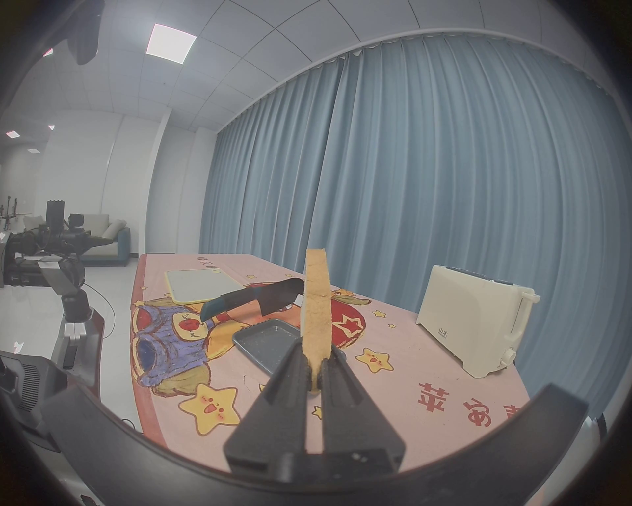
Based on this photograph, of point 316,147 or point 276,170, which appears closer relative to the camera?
point 316,147

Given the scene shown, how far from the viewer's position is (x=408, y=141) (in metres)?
0.85

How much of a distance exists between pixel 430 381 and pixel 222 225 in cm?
278.5

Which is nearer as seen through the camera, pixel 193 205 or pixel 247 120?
pixel 247 120

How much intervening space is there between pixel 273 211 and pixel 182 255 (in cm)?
106.2

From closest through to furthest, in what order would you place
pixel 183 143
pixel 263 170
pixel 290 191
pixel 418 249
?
1. pixel 418 249
2. pixel 290 191
3. pixel 263 170
4. pixel 183 143

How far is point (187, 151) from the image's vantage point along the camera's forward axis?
277.5 cm

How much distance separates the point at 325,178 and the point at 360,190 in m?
0.28

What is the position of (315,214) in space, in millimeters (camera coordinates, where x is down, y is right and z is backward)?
(-284, -4, -1257)

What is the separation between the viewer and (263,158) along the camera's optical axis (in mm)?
1765

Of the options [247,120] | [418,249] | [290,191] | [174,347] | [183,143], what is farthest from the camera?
[183,143]

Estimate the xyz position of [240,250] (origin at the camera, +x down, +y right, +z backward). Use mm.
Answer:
(-32, -946, -2027)

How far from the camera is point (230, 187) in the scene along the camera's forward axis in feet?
7.46

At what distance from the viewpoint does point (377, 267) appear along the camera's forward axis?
1.00 meters

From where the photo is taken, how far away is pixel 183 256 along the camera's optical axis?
65.1cm

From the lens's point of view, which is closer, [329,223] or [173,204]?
[329,223]

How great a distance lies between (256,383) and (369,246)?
968 millimetres

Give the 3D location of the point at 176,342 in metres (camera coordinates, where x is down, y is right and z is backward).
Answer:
(0.131, -0.203, -0.188)

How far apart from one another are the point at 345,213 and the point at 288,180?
698mm

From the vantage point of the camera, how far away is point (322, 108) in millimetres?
1248

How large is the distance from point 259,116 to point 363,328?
9.005 feet

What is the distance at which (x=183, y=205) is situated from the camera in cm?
285.8

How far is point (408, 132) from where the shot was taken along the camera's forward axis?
0.84 metres
